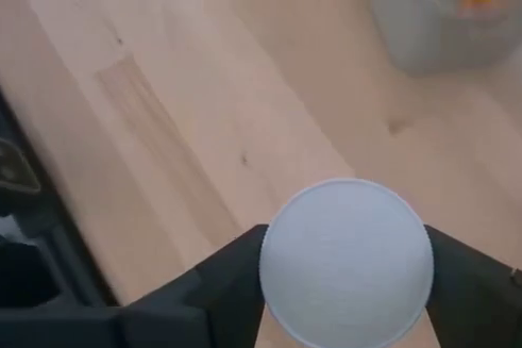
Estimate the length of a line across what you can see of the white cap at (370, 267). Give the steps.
Physical span: about 4.5 cm
Opposite edges: (259, 267), (433, 267)
Span in the image = 433 - 259 = 174 px
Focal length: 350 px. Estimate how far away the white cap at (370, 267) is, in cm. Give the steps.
Distance = focal length * physical span / span in the image = 350 * 4.5 / 174 = 9.1 cm
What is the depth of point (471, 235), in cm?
27.8
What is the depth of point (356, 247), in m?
0.09
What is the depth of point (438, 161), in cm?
29.2
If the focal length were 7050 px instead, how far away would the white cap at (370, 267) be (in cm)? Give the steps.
Distance = focal length * physical span / span in the image = 7050 * 4.5 / 174 = 182.3 cm
